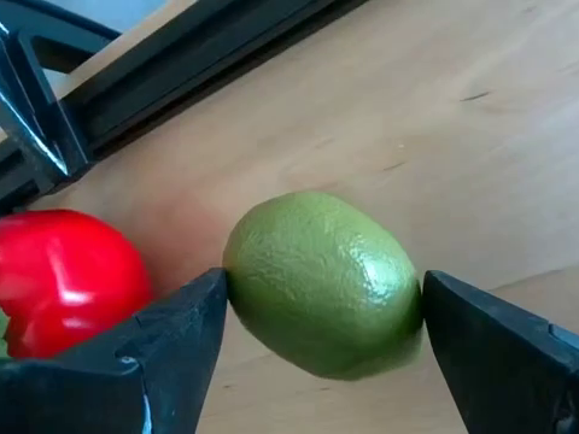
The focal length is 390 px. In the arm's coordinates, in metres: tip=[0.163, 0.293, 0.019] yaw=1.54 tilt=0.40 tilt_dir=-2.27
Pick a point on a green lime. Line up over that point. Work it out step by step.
Green lime: pixel (322, 283)
Spot straight below the gripper: (315, 288)
Error right in the image ≈ 0.005 m
Error up in the image ≈ 0.004 m
Image right, in the arm's axes = (cos(yaw), sin(yaw)) = (cos(1.54), sin(1.54)) = (0.031, 1.000)
Image up, in the arm's axes = (-sin(yaw), cos(yaw)) = (-1.000, 0.031)
Move = error right · image right + error up · image up = 0.005 · (0.031, 1.000) + 0.004 · (-1.000, 0.031) = (-0.004, 0.005) m
Goal = tip + move = (0.163, 0.293) + (-0.004, 0.005) = (0.159, 0.298) m
Distance to move = √((-0.004)² + 0.005²) = 0.006 m
Lined up to begin with (within 0.02 m)? 0.006 < 0.02, so yes
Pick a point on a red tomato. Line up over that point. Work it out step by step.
Red tomato: pixel (29, 283)
Spot straight below the gripper: (315, 288)
Error right in the image ≈ -0.078 m
Error up in the image ≈ 0.001 m
Image right, in the arm's axes = (cos(yaw), sin(yaw)) = (cos(1.54), sin(1.54)) = (0.031, 1.000)
Image up, in the arm's axes = (-sin(yaw), cos(yaw)) = (-1.000, 0.031)
Move = error right · image right + error up · image up = -0.078 · (0.031, 1.000) + 0.001 · (-1.000, 0.031) = (-0.003, -0.078) m
Goal = tip + move = (0.163, 0.293) + (-0.003, -0.078) = (0.160, 0.215) m
Distance to move = √((-0.003)² + (-0.078)²) = 0.078 m
Lined up to begin with (within 0.02 m)? 0.078 ≥ 0.02, so no
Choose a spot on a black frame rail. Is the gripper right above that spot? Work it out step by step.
Black frame rail: pixel (192, 78)
Spot straight below the gripper: (315, 288)
Error right in the image ≈ -0.046 m
Error up in the image ≈ 0.065 m
Image right, in the arm's axes = (cos(yaw), sin(yaw)) = (cos(1.54), sin(1.54)) = (0.031, 1.000)
Image up, in the arm's axes = (-sin(yaw), cos(yaw)) = (-1.000, 0.031)
Move = error right · image right + error up · image up = -0.046 · (0.031, 1.000) + 0.065 · (-1.000, 0.031) = (-0.066, -0.044) m
Goal = tip + move = (0.163, 0.293) + (-0.066, -0.044) = (0.097, 0.249) m
Distance to move = √((-0.066)² + (-0.044)²) = 0.079 m
Lined up (within 0.02 m)? 0.079 ≥ 0.02, so no
